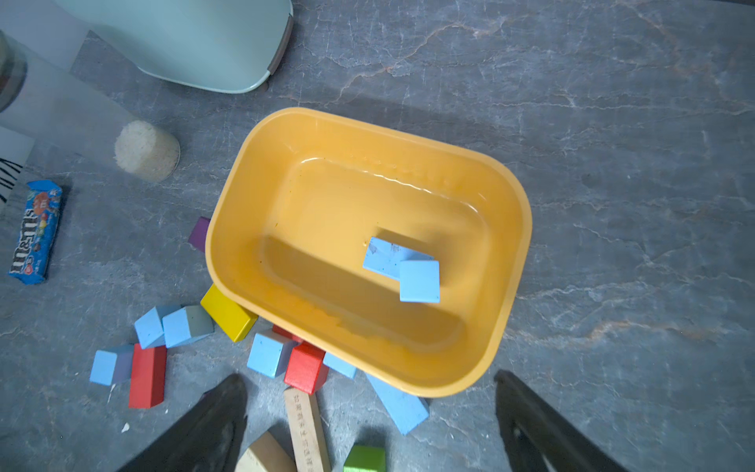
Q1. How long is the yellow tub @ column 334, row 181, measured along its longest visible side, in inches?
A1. It comes to about 9.6in.

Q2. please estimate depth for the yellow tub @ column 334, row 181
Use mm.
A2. Close to 280mm.

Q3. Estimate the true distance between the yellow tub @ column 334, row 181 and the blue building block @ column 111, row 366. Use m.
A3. Estimated: 0.294m.

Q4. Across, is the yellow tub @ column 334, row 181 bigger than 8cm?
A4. yep

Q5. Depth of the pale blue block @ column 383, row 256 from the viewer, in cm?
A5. It's 24.1cm away.

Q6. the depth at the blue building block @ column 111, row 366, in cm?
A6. Its depth is about 27.4cm.

